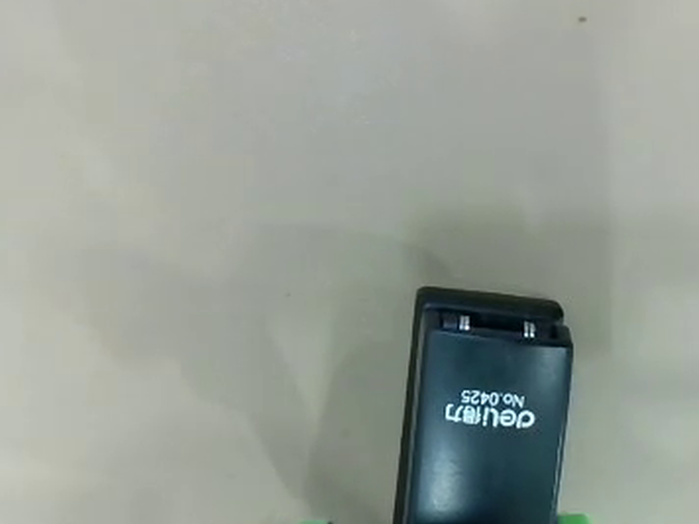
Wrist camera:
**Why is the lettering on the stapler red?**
The lettering on it is actually white, not red.

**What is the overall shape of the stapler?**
It is a long, narrow rectangle.

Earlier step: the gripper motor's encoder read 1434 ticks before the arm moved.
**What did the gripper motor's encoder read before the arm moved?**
It read 1434 ticks.

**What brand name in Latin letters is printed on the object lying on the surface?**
Deli

**How far back from the lens is the black oblong stapler at (482,464) in cm? Digits only.**
12.0

**Estimate the camera's range to the spot at pixel (417,301). Report lengths in cm. Digits only.**
15.2

